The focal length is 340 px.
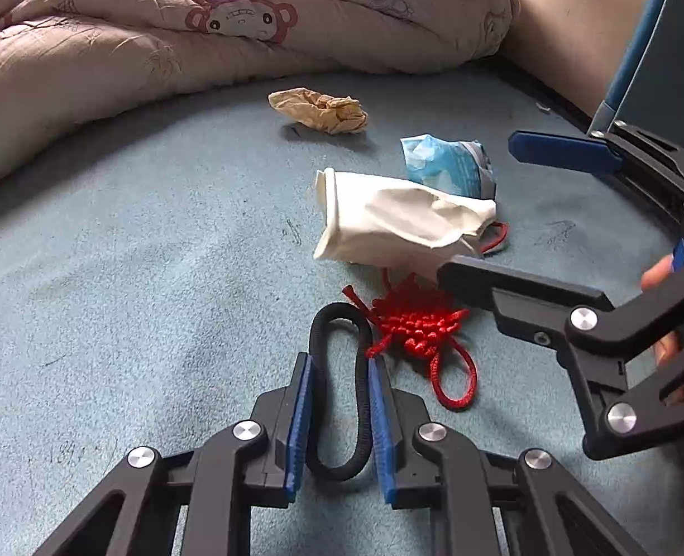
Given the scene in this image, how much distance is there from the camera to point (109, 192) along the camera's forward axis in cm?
18.4

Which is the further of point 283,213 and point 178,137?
point 178,137

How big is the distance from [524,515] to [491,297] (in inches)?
2.56

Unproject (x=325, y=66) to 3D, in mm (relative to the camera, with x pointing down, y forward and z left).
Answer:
(-238, 335, 19)

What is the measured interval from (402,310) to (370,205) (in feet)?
0.152

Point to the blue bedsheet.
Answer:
[95, 260]

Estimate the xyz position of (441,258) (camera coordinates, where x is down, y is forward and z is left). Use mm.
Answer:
(-8, 134, -40)

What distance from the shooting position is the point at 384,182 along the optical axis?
0.139m

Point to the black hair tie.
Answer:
[341, 395]

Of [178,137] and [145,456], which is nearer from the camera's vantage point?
[145,456]

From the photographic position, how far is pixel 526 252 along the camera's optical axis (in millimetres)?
191

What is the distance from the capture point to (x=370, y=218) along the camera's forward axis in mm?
125

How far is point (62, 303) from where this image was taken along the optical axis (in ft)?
0.423

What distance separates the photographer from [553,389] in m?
0.133

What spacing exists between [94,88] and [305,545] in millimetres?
330

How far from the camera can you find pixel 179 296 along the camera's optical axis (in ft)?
0.462

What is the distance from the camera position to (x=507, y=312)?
88mm

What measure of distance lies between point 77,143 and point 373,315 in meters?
0.293

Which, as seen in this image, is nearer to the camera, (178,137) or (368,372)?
(368,372)
